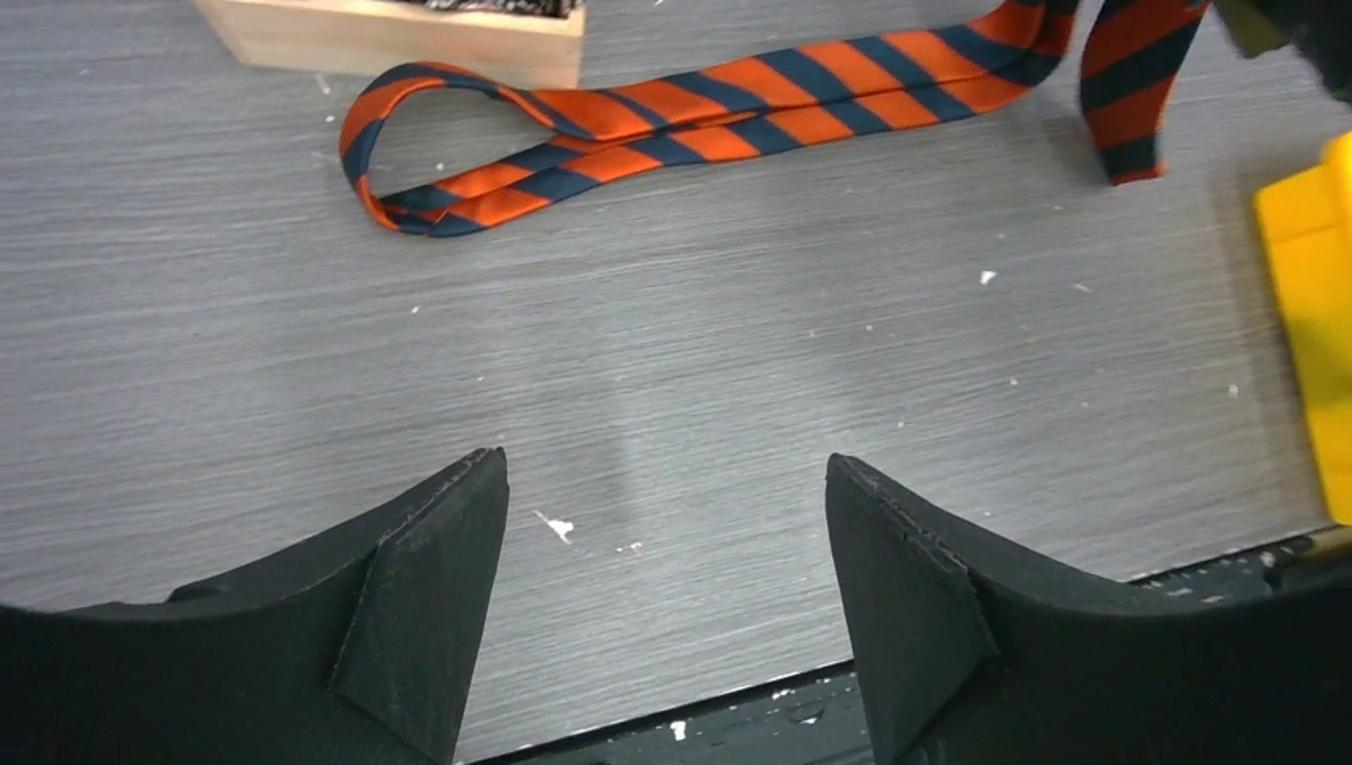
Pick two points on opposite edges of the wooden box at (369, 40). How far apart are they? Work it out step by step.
True span ≈ 16.0 cm
Edge pixels: (219, 36), (581, 48)
Span in the image = √((581 − 219)² + (48 − 36)²) = 362 px
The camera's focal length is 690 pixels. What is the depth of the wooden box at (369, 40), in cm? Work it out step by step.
Distance from the camera = focal length × true span ÷ span in the image = 690 × 16.0 ÷ 362 = 30.5 cm
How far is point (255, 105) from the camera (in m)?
0.325
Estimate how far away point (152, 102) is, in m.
0.316
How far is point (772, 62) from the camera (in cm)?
37.1
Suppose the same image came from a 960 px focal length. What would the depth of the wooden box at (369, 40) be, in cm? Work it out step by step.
Distance from the camera = focal length × true span ÷ span in the image = 960 × 16.0 ÷ 362 = 42.4 cm
